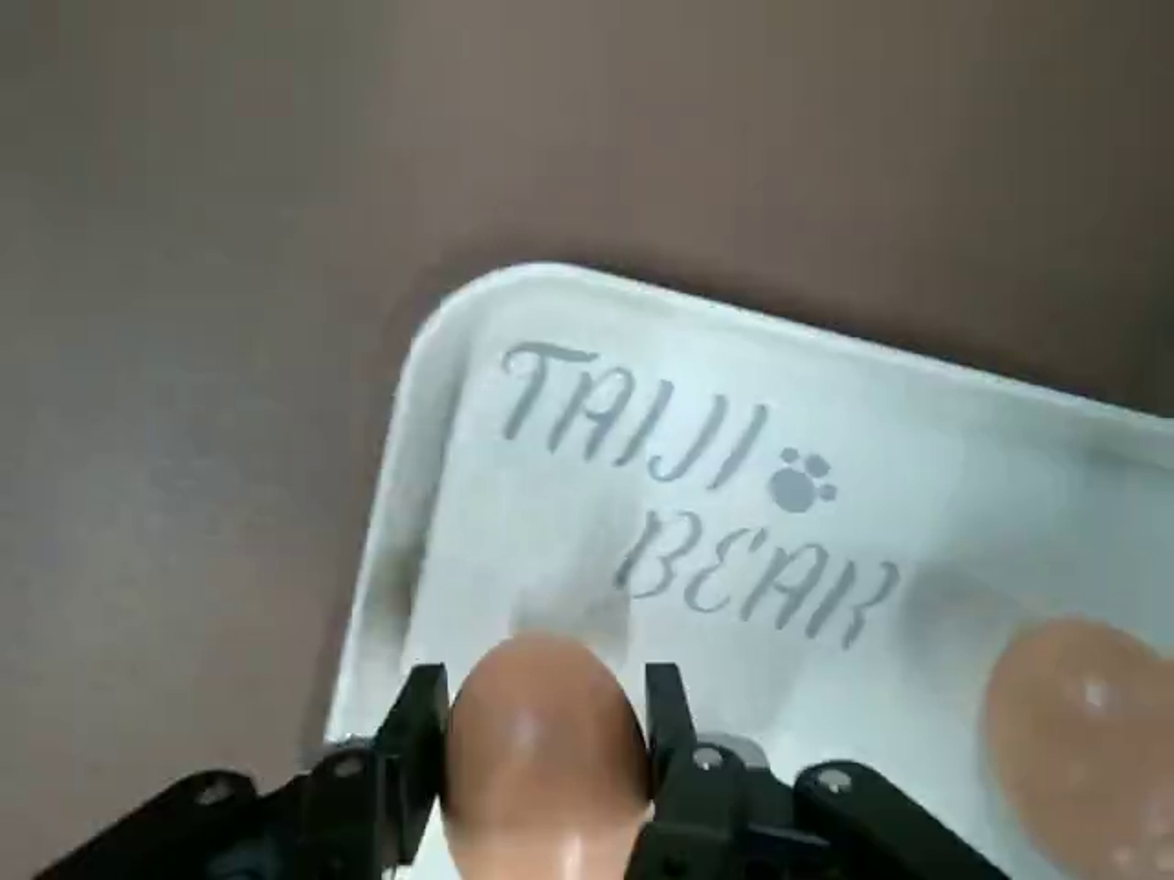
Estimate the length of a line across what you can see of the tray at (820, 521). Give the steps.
Actual size ≈ 15.8 cm
Edges: (378, 488), (1023, 623)
Apparent size = sqrt((1023 - 378)^2 + (623 - 488)^2) = 659 px
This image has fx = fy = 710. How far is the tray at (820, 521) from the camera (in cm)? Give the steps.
Depth = focal length * actual size / apparent size = 710 * 15.8 / 659 = 17.0 cm
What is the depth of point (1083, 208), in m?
0.161
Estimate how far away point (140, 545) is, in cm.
18.5
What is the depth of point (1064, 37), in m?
0.158
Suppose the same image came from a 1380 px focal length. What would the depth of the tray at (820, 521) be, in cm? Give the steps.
Depth = focal length * actual size / apparent size = 1380 * 15.8 / 659 = 33.1 cm
